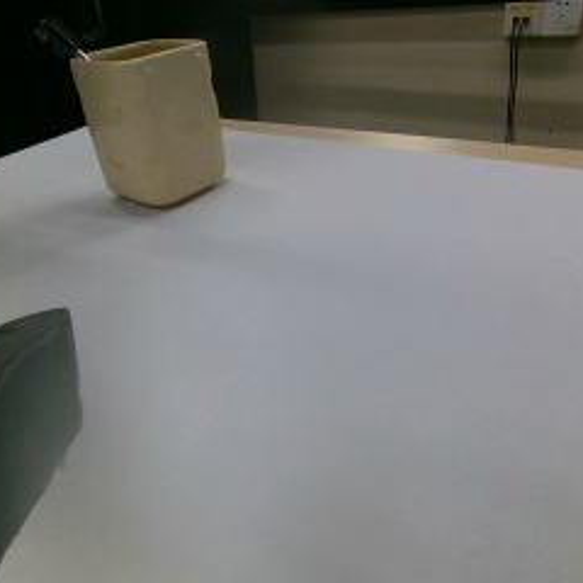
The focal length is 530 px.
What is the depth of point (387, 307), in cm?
26.7
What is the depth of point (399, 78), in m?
1.487
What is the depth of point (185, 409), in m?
0.223
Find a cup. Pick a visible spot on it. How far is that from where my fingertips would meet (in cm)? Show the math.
Where the fingertips would meet: at (327, 321), depth ~ 11.2 cm
Cup: at (144, 91), depth ~ 35.8 cm
Forward = object depth - fingertip depth = 35.8 - 11.2 = 24.6 cm
Right of the fingertips ~ -10.5 cm
Down from the fingertips ~ -14.2 cm
Straight-line distance = sqrt(forward**2 + right**2 + down**2) = sqrt(24.6**2 + (-10.5)**2 + (-14.2)**2) = 30.3 cm
